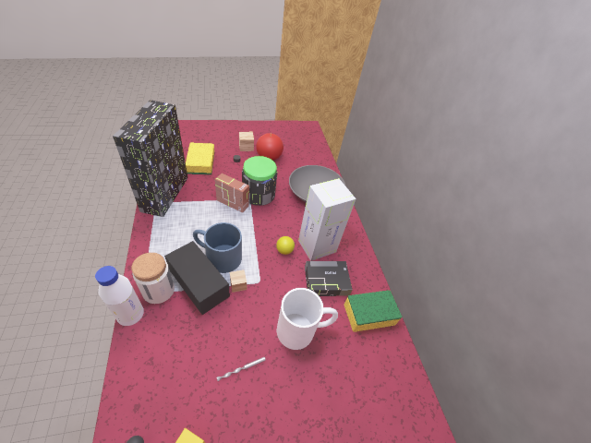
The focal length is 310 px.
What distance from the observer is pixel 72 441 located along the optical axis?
3.459 ft

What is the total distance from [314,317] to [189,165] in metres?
0.54

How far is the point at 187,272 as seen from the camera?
61.8 cm

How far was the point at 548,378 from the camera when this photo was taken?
495mm

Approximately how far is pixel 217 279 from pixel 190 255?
0.268ft

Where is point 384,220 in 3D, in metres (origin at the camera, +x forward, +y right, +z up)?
(0.974, 0.277, 0.004)

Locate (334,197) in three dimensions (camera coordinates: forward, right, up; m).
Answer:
(0.624, 0.078, 0.047)

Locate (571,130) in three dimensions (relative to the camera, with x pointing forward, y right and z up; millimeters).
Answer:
(441, 388, 128)

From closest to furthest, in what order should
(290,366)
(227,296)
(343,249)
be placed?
(290,366) < (227,296) < (343,249)

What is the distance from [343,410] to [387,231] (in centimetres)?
55.2

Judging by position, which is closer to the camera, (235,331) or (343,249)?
(235,331)

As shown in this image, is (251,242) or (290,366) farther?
(251,242)

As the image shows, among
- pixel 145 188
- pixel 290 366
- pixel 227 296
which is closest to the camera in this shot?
pixel 290 366

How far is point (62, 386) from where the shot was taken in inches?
45.48

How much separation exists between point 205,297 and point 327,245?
0.29 m

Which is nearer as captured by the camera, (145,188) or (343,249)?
(145,188)

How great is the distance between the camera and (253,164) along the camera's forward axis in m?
0.79

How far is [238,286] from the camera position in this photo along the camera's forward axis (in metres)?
0.65

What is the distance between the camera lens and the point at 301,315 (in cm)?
64.2

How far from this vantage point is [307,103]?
1.81 m

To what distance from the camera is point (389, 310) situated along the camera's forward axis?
63.6 centimetres

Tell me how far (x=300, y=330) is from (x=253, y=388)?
0.439 feet

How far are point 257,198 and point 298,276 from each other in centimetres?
23.5
